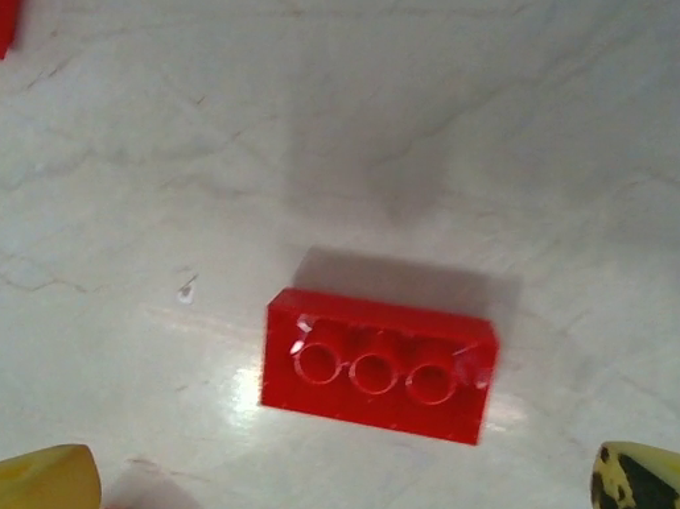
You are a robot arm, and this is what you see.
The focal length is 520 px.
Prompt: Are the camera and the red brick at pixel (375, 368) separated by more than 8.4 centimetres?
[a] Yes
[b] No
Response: [a] Yes

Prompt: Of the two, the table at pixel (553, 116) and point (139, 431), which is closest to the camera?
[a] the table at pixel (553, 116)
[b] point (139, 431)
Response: [a] the table at pixel (553, 116)

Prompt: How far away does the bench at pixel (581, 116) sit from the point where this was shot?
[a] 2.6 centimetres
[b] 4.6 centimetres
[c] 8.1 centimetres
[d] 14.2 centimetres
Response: [d] 14.2 centimetres

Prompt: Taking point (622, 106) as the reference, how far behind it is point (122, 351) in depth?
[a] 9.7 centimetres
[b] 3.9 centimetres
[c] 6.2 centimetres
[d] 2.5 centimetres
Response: [b] 3.9 centimetres

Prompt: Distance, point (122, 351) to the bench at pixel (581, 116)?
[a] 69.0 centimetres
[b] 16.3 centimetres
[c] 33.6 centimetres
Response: [b] 16.3 centimetres

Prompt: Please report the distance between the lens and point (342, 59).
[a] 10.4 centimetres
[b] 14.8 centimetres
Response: [b] 14.8 centimetres

